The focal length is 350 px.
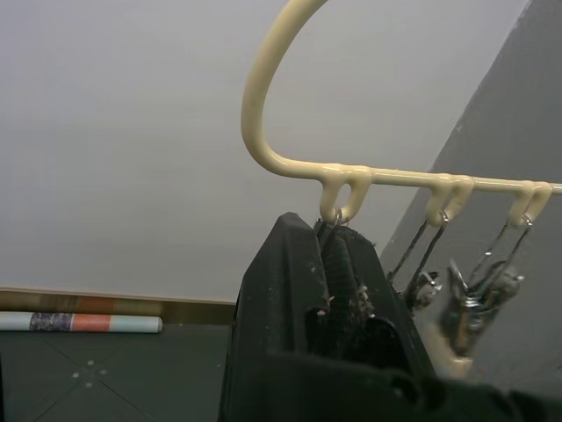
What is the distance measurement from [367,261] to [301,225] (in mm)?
18

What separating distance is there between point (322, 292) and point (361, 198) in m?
0.04

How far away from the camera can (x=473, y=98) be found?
2.796 ft

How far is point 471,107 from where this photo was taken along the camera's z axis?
2.818 feet

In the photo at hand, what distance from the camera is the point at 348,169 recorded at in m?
0.10

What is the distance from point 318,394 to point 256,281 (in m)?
0.03

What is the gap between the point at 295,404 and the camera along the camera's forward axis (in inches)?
1.82

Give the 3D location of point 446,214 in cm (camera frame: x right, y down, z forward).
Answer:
(6.1, 0.1, 12.6)

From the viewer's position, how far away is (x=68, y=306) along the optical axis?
2.967ft

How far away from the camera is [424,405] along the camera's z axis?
0.05 metres

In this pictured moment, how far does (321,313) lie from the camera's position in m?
0.06

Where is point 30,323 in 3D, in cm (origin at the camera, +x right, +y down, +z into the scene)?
(-64.7, 29.3, 88.0)

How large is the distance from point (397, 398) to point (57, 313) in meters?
1.08

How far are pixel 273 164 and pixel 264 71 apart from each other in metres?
0.03

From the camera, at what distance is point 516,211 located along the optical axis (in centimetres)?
15.0

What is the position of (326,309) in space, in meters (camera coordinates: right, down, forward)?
(0.008, 0.018, 0.063)

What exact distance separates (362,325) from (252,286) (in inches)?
0.89

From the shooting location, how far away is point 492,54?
0.78 m
